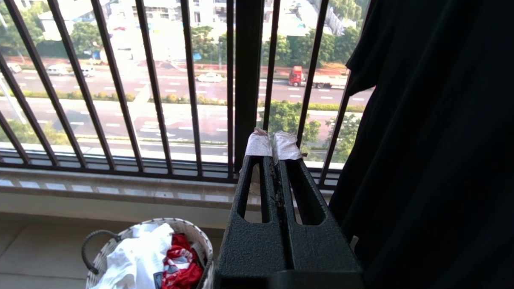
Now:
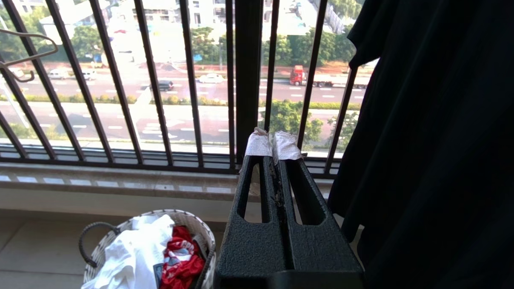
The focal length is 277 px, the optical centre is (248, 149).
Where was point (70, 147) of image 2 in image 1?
[72, 153]
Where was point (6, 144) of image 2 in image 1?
[9, 149]
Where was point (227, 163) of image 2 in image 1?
[225, 172]
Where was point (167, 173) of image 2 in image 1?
[167, 181]
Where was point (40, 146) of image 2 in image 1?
[43, 152]
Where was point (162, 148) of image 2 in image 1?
[162, 156]
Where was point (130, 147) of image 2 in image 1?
[131, 153]
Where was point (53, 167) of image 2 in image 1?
[56, 173]
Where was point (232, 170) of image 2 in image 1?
[230, 179]
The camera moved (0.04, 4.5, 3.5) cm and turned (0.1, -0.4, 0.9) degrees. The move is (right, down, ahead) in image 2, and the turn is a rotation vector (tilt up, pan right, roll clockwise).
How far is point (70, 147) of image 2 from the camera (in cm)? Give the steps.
Match in image 1: (72, 153)
Lens distortion: small
With the camera's turn undone = (72, 153) rotated by (-0.1, 0.4, -0.9) degrees = (75, 156)
Parallax in y = 156 - 147 = 9 px, too small to triangulate
Depth by eye ≈ 123.6 cm
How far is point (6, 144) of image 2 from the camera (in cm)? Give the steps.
Match in image 1: (9, 149)
Lens distortion: small
With the camera's turn undone = (9, 149) rotated by (-0.1, 0.4, -0.9) degrees = (12, 153)
Parallax in y = 153 - 144 = 9 px, too small to triangulate
Depth by eye ≈ 123.9 cm
